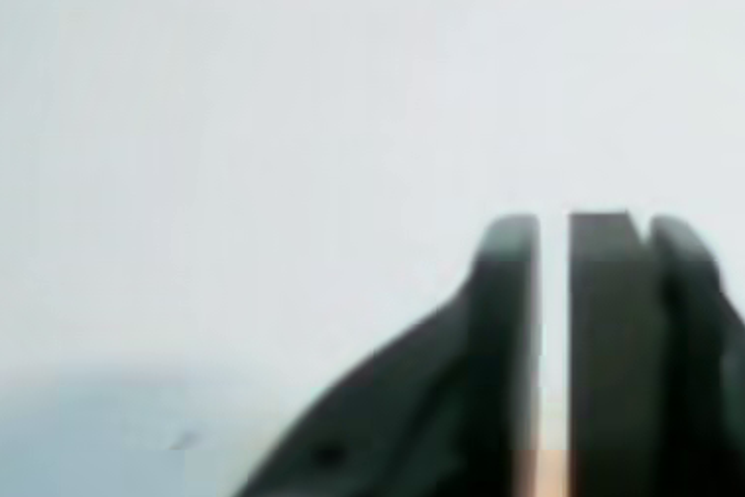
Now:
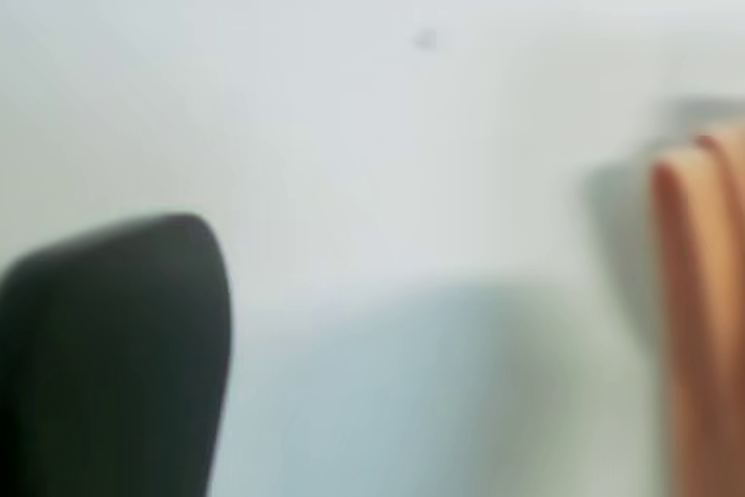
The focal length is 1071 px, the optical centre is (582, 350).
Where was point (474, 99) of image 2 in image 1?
[244, 471]
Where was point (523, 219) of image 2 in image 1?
out of view
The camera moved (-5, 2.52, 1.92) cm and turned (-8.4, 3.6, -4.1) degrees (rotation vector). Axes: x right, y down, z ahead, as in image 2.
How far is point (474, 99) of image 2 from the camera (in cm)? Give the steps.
Match in image 1: (244, 471)
Lens distortion: small
With the camera's turn undone = (244, 471) rotated by (8.4, -3.6, 4.1) degrees = (168, 287)
Parallax in x = 168 - 474 = -306 px
Pixels from centre = 168 - 582 = -414 px
Depth = (focal length · move right - pixels from centre · move ahead) / parallax = (1071 · (-5) - (-414) · 1.92) / (-306) = (-5355 - (-794.88)) / (-306) = -4560.12 / (-306) = 14.9 cm
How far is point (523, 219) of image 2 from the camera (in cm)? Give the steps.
Match in image 1: out of view, so can't triangulate
Depth by eye ≈ 15.0 cm
